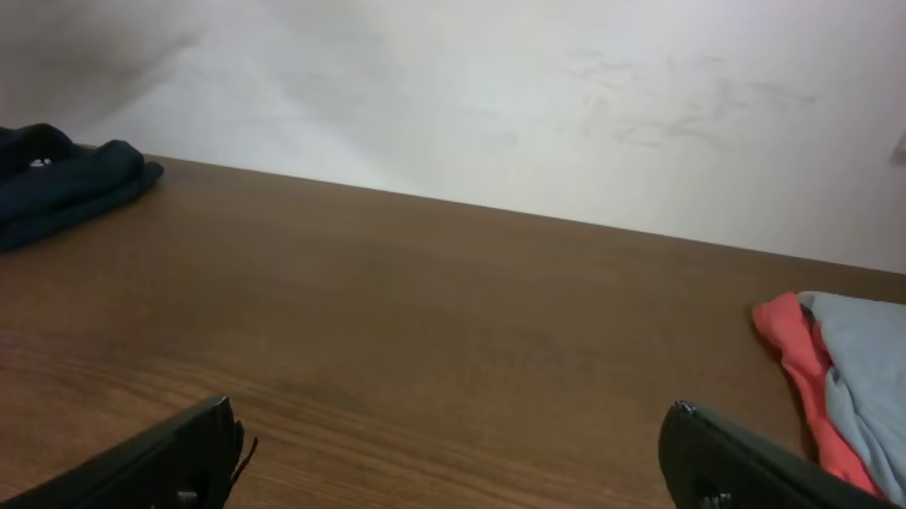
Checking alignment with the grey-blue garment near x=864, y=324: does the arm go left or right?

right

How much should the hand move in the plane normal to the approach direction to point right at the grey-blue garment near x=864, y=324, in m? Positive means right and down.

0.344, 0.140

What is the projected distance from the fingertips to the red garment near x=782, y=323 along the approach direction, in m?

0.264

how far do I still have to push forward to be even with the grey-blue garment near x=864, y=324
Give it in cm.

25.0

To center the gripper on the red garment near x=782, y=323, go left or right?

right

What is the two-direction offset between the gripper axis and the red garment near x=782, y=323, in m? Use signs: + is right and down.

0.287, 0.148

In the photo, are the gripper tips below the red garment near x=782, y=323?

yes

